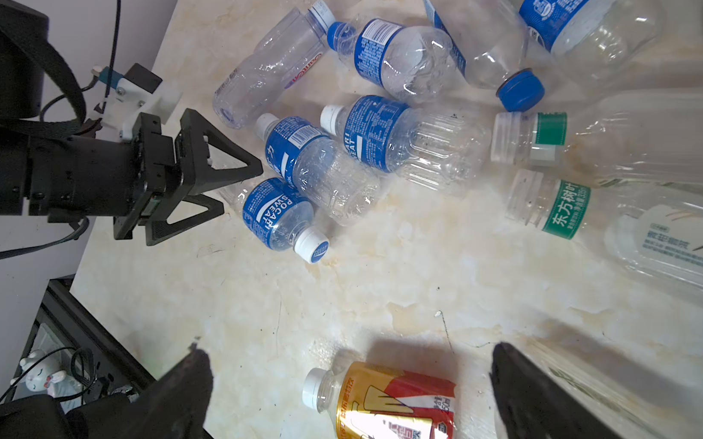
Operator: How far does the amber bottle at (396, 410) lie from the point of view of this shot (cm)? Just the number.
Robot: 22.9
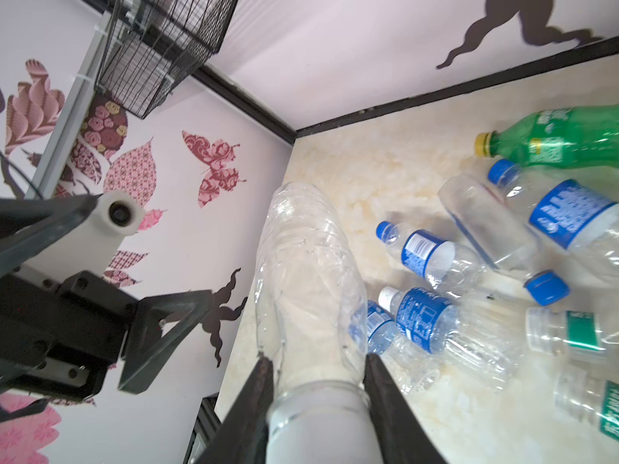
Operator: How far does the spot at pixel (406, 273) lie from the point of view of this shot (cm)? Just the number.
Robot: 39.8
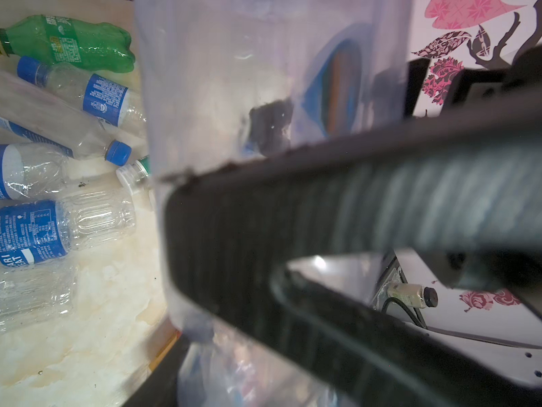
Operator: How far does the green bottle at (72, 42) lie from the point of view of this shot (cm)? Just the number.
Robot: 28.7
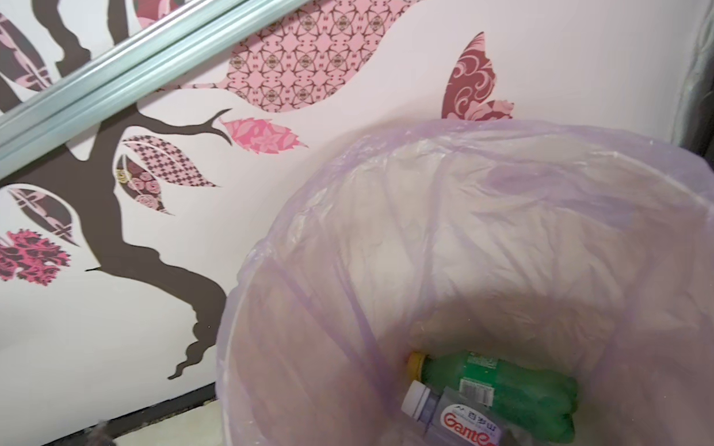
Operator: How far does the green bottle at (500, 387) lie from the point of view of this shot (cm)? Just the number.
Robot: 39.6
